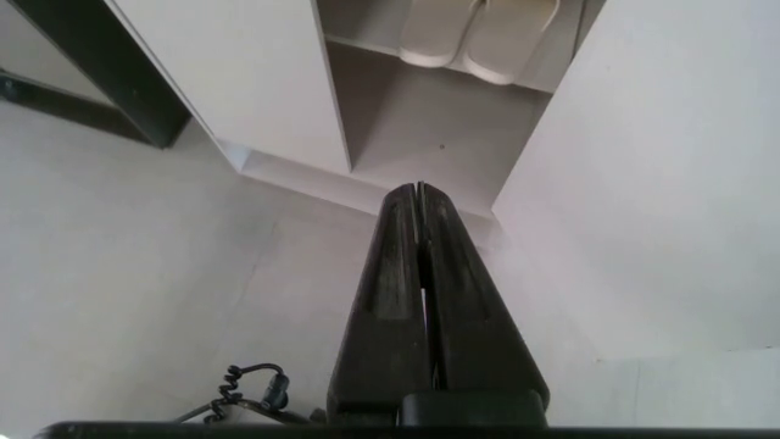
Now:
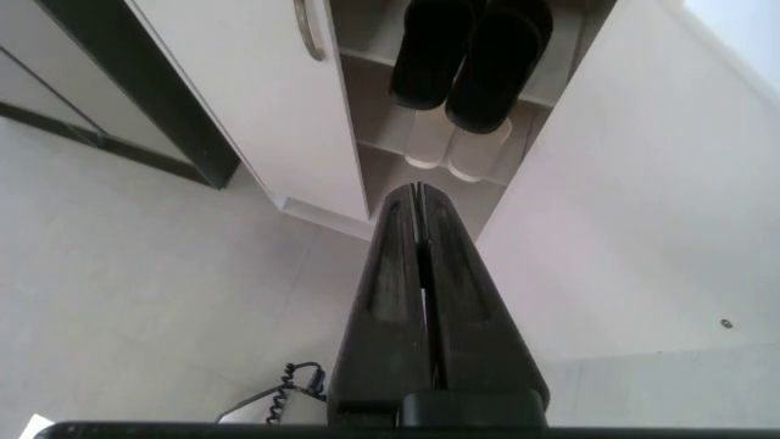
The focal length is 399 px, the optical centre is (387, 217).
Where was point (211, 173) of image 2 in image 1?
[151, 128]
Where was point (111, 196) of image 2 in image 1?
[26, 162]
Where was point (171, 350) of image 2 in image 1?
[94, 354]
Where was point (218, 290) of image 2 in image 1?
[159, 275]
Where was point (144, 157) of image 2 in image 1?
[68, 113]
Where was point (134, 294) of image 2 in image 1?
[49, 283]
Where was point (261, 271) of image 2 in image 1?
[215, 249]
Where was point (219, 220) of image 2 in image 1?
[163, 186]
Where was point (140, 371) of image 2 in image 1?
[52, 383]
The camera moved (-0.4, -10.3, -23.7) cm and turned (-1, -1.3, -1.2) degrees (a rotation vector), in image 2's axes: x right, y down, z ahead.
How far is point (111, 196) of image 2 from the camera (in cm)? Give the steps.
In image 1: (26, 162)
Lens distortion: small
Corrected for the turn = (26, 162) rotated by (1, 1.3, 1.2) degrees = (42, 149)
Parallax in x = 42 - 111 = -69 px
Pixels from centre = 42 - 387 = -345 px
Depth = (focal length * move right - pixels from centre * move ahead) / parallax = (399 * (-0.4) - (-345) * (-23.7)) / (-69) = (-159.6 - 8176.5) / (-69) = -8336.1 / (-69) = 120.8 cm
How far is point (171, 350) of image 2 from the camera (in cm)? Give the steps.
In image 1: (94, 354)
Lens distortion: small
Corrected for the turn = (94, 354) rotated by (1, 1.3, 1.2) degrees = (107, 338)
Parallax in x = 107 - 171 = -64 px
Pixels from centre = 107 - 387 = -280 px
Depth = (focal length * move right - pixels from centre * move ahead) / parallax = (399 * (-0.4) - (-280) * (-23.7)) / (-64) = (-159.6 - 6636) / (-64) = -6795.6 / (-64) = 106.2 cm
